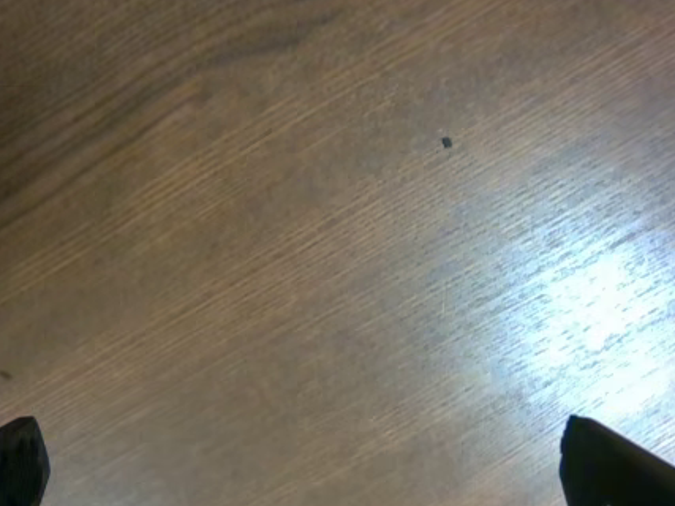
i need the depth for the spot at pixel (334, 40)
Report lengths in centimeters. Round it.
21 cm
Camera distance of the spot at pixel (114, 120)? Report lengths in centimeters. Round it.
21 cm
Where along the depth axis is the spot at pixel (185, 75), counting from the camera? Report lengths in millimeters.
208 mm
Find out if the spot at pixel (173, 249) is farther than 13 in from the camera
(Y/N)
N
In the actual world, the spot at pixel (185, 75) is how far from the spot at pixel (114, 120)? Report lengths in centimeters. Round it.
4 cm
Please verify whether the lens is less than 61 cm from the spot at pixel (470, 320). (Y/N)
Y
